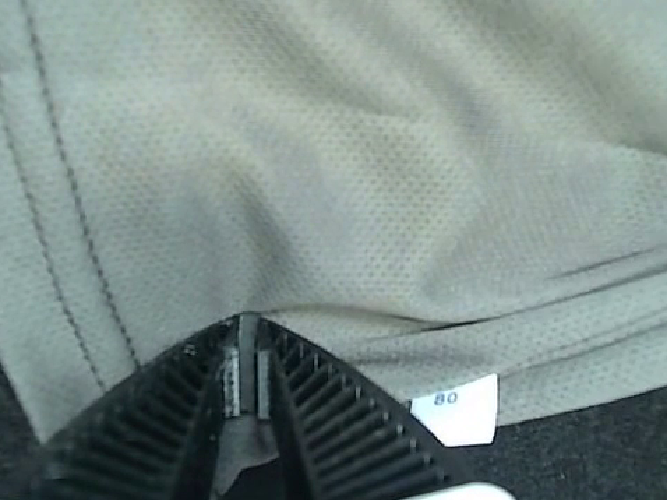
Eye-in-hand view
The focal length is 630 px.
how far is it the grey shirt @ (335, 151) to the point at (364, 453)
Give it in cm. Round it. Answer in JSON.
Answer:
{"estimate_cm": 6}
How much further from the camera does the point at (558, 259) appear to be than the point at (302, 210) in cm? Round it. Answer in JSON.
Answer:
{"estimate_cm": 4}
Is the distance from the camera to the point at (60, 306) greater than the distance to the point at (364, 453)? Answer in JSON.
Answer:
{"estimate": true}
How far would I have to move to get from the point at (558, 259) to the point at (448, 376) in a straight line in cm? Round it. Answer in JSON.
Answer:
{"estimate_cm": 4}
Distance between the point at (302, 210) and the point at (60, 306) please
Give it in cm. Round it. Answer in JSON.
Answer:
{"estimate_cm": 6}
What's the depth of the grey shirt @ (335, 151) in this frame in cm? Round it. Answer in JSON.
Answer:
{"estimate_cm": 12}
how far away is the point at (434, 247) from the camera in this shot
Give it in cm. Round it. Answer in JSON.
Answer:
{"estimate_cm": 13}
